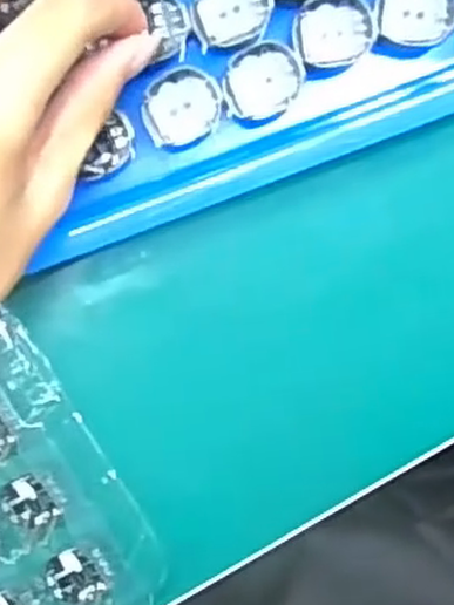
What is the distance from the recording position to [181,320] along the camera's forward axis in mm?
332

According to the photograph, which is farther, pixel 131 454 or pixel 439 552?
pixel 439 552

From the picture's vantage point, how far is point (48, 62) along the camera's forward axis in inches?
9.19

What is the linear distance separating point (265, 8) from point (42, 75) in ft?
0.368

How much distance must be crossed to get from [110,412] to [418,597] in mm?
147

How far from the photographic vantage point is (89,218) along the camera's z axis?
1.031 feet

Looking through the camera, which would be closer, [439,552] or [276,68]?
[276,68]

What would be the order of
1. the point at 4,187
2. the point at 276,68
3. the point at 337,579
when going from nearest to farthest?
the point at 4,187, the point at 276,68, the point at 337,579

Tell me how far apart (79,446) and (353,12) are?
18.6 centimetres

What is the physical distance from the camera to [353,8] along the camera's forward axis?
31.5 centimetres

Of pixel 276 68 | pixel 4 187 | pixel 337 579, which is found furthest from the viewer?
pixel 337 579

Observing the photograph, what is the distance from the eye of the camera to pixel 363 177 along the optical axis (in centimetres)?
33.2

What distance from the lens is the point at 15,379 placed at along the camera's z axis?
0.316m

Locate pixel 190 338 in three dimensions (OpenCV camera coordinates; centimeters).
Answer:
(-1.4, 1.4, 33.3)

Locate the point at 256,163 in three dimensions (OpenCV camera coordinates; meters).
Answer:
(0.011, -0.052, 0.326)

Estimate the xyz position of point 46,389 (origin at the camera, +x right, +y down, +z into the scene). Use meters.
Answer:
(-0.067, 0.033, 0.319)

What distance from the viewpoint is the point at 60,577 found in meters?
0.320

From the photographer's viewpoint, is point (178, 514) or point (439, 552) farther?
point (439, 552)

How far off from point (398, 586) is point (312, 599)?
0.036 meters

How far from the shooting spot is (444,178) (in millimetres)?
332

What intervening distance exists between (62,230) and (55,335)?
41 millimetres

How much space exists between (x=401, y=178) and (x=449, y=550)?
16.1cm

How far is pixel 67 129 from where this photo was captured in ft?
0.870
